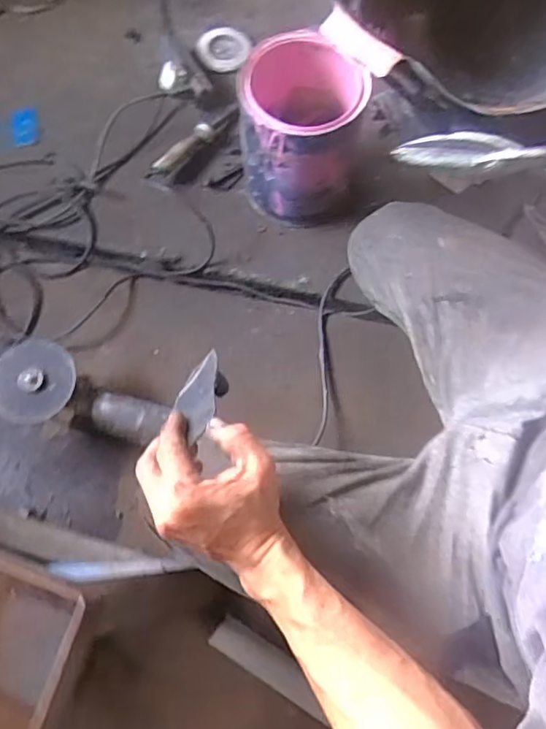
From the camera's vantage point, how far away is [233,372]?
78.2 centimetres

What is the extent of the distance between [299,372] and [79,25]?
0.707m

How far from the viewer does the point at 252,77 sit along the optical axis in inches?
28.71

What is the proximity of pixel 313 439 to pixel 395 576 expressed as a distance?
306 mm

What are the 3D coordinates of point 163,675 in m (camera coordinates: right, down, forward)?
(-0.128, 0.365, 0.672)

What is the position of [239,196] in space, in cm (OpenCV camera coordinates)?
(-5.1, -25.4, 86.4)

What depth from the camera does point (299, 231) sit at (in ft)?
2.818

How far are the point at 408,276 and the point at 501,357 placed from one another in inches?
5.38

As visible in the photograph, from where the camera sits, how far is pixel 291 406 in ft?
2.555

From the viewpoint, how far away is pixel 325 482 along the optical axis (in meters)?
0.516

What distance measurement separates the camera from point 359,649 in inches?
14.46

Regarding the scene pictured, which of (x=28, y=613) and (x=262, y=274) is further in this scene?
(x=262, y=274)

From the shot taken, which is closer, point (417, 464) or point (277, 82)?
point (417, 464)

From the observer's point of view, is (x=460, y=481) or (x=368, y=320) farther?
(x=368, y=320)

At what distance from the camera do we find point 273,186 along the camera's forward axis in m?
0.771

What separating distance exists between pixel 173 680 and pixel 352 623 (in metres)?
0.392

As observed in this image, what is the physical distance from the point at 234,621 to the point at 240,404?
0.267m

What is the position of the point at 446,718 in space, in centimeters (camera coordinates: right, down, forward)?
(10.4, 21.1, 34.2)

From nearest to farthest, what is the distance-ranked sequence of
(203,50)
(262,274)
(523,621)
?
(523,621) → (262,274) → (203,50)

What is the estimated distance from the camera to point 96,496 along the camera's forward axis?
0.745 m

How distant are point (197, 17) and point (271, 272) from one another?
0.491 m

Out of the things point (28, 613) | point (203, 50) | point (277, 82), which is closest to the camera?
point (28, 613)

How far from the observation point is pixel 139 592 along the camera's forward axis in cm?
50.7
